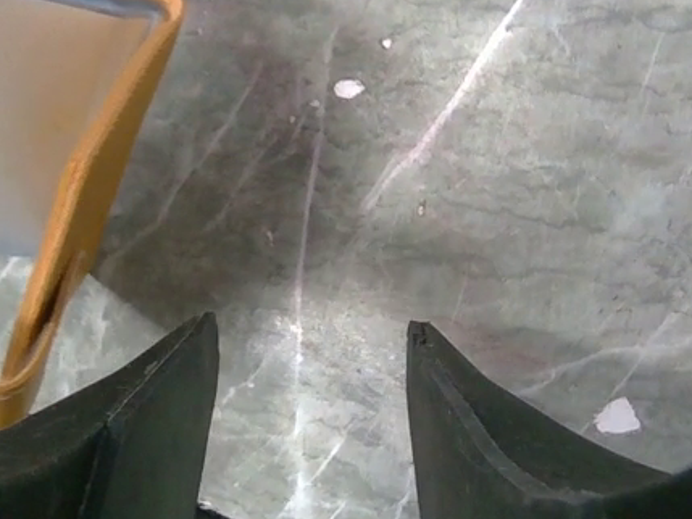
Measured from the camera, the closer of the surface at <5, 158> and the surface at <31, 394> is the surface at <31, 394>.
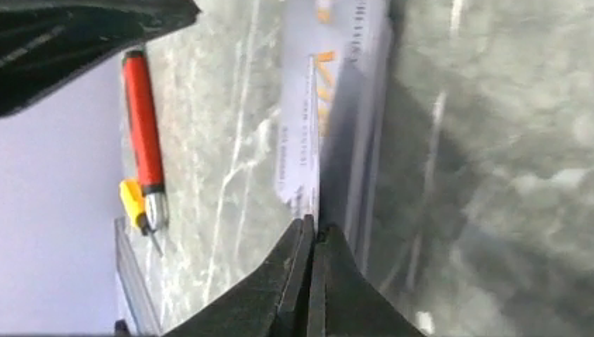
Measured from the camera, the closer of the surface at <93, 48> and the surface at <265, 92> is the surface at <93, 48>.
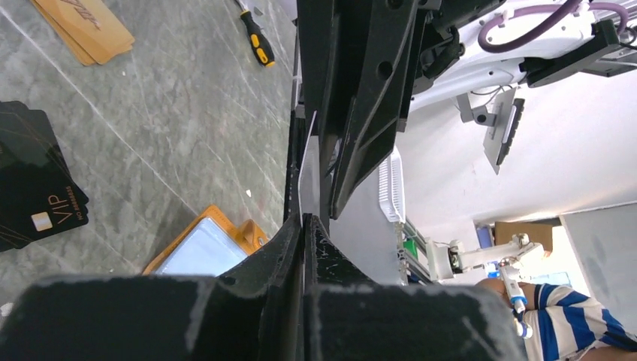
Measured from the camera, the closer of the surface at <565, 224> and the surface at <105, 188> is the surface at <105, 188>.
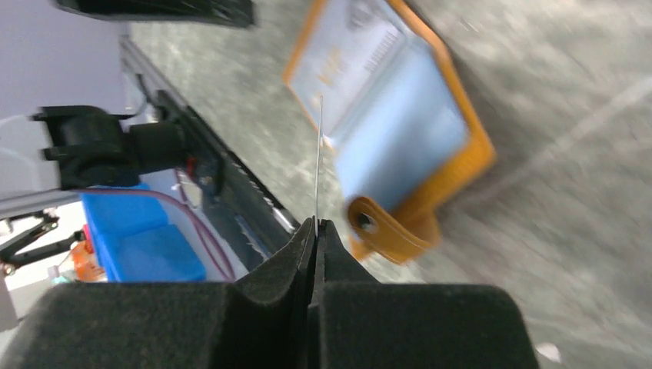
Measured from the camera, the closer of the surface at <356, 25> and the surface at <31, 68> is the surface at <356, 25>.
